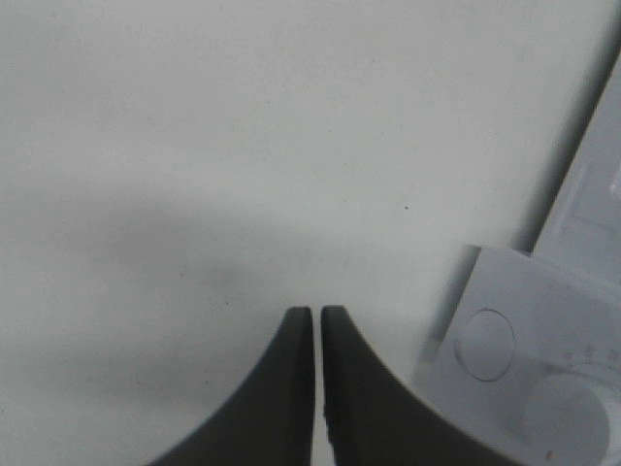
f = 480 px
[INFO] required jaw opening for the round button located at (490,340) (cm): 3
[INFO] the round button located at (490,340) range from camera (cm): 23
